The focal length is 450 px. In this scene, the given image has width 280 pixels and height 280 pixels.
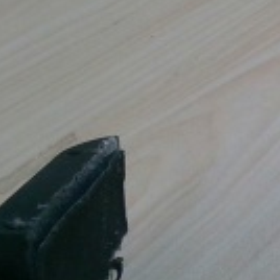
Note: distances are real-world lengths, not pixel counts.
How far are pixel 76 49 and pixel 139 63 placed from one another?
3.9cm

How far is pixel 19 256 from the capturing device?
0.229 feet

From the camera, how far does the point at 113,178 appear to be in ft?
0.306

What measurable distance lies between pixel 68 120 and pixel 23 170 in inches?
1.18

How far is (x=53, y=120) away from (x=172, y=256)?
0.310ft

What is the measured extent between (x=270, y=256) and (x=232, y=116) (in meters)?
0.068

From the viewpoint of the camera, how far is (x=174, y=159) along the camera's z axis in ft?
0.643

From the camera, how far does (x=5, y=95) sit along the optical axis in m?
0.250

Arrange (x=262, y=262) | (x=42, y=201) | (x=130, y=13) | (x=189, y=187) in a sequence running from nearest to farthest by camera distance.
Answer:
(x=42, y=201), (x=262, y=262), (x=189, y=187), (x=130, y=13)

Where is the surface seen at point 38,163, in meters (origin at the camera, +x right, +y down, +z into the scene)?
(-0.042, 0.010, 0.216)

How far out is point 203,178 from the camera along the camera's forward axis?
186mm

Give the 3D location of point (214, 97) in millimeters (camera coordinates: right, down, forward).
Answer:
(35, -20, 210)

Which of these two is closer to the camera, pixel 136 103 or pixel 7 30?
pixel 136 103

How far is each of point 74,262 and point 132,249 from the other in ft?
0.328

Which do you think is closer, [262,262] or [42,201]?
[42,201]

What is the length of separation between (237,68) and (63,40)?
0.101 m

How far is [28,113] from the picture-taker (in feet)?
0.777

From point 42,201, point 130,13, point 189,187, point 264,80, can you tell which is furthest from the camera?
point 130,13

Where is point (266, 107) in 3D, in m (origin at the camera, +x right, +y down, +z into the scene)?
(0.056, -0.015, 0.198)

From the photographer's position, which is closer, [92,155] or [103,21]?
[92,155]

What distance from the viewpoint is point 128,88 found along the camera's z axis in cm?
22.9

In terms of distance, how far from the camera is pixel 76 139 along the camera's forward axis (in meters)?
0.219

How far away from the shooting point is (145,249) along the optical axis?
0.575 ft
